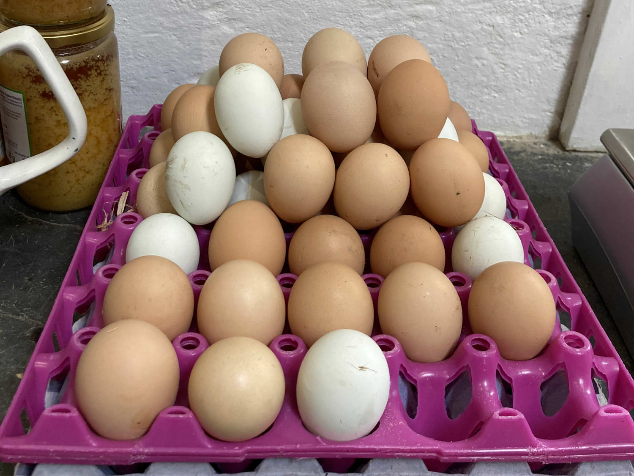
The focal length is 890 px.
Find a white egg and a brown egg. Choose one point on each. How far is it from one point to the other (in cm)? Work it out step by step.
White egg: pixel (342, 386), depth ≈ 39.2 cm
Brown egg: pixel (125, 379), depth ≈ 39.0 cm
Difference across the image ≈ 9.5 cm
Depth difference = 39.2 − 39.0 = 0.2 cm
Total distance = √(difference across the image² + depth difference²) = √(9.5² + 0.2²) = 9.5 cm
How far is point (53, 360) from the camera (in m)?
0.43
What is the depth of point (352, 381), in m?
0.39
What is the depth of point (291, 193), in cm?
48.0
